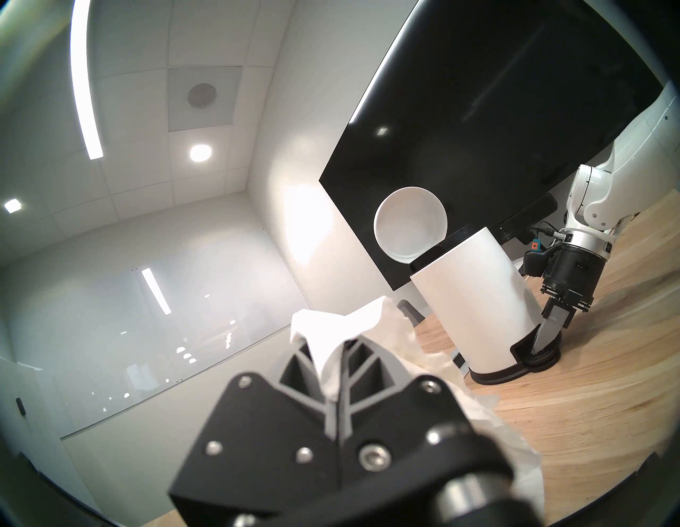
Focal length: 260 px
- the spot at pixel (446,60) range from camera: 37in
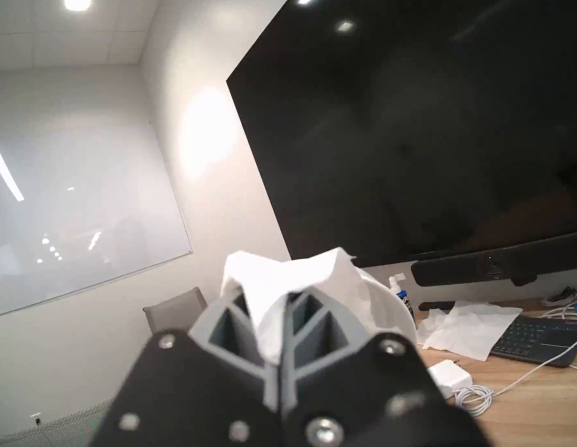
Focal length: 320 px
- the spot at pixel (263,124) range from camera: 49in
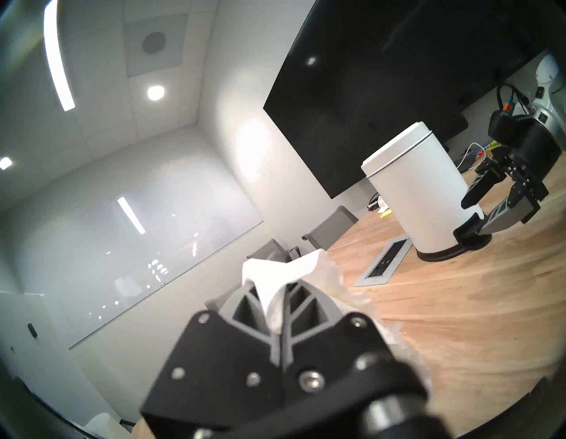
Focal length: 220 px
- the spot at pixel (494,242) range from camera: 13in
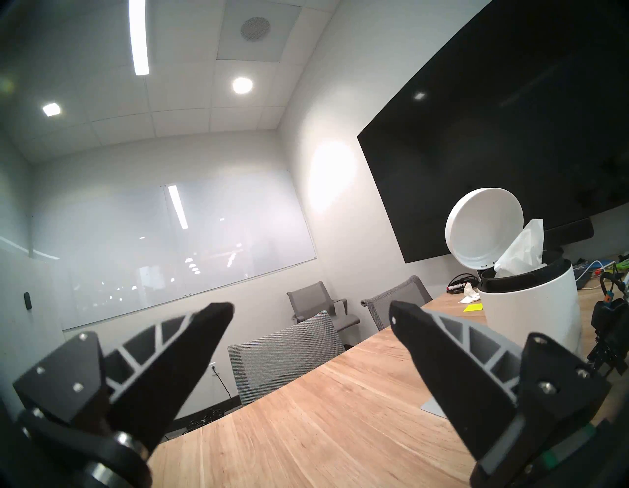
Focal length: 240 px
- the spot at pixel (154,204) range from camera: 92in
